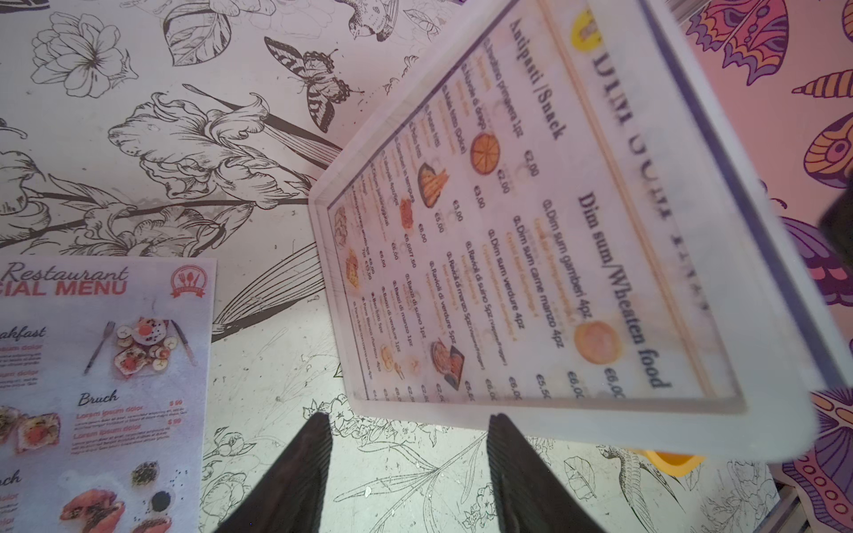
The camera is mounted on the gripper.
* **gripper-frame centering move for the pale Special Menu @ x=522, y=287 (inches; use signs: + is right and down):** (1.7, -1.0)
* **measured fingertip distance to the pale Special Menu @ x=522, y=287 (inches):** 2.5
